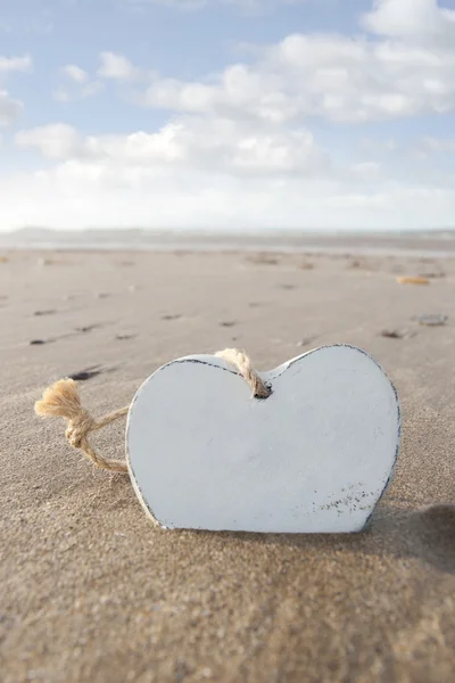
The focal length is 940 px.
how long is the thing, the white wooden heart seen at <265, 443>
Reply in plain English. 3.9 inches.
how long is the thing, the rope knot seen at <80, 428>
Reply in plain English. 0.6 inches.
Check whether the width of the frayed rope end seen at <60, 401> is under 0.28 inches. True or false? false
